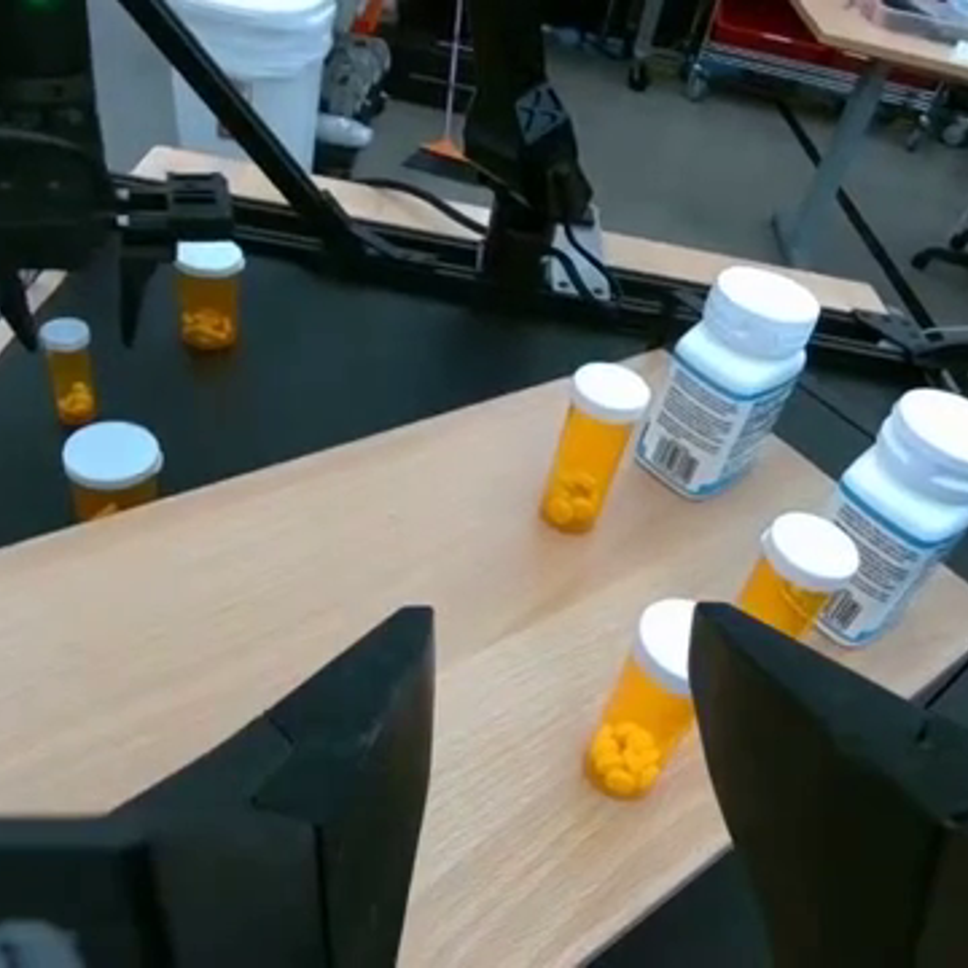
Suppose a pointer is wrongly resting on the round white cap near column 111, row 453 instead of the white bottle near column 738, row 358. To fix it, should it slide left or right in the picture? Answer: right
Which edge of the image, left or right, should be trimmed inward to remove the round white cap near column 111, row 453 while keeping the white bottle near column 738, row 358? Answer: left
